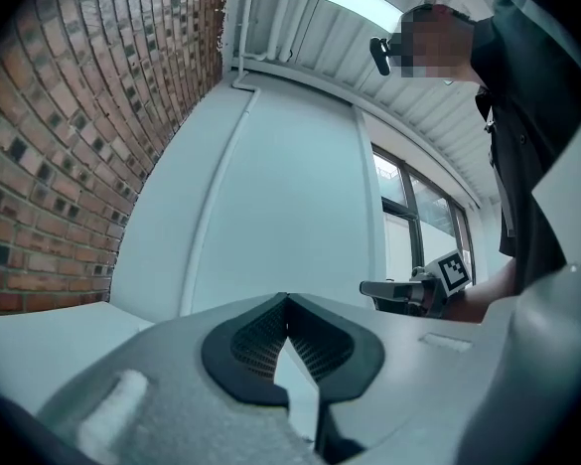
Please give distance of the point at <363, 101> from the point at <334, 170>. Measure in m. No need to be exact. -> About 1.06 m.
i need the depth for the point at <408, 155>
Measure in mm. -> Looks like 1558 mm.
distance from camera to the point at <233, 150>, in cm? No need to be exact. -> It's about 71 cm away.
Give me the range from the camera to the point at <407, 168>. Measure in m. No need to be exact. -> That's 1.70 m.
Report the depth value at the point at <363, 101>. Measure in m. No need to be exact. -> 1.12 m from the camera.
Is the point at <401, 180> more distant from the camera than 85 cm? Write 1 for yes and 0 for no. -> 1
